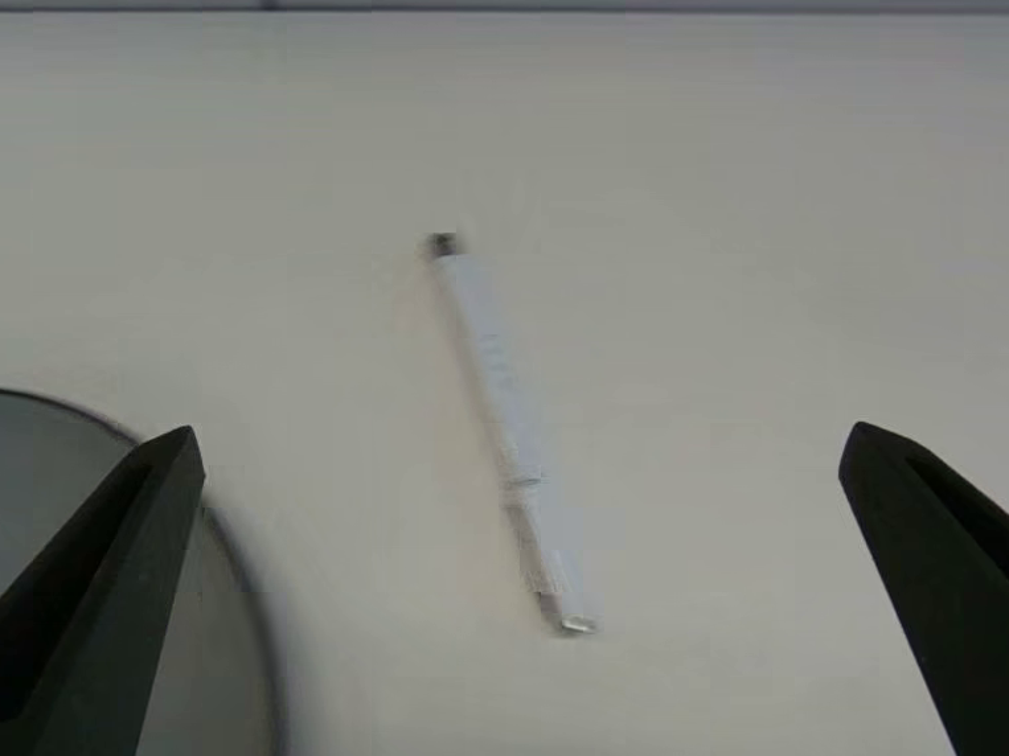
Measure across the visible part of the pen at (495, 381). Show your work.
True span: about 14.5 cm
Endpoints: (450, 234), (572, 633)
Span in the image = sqrt((572 - 450)^2 + (633 - 234)^2) = 417 px
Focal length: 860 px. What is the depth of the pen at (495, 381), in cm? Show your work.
Distance from the camera = focal length * true span / span in the image = 860 * 14.5 / 417 = 29.9 cm
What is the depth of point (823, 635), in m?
0.257
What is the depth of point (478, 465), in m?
0.278
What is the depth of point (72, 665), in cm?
7.8
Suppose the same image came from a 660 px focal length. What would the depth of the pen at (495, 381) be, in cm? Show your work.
Distance from the camera = focal length * true span / span in the image = 660 * 14.5 / 417 = 22.9 cm
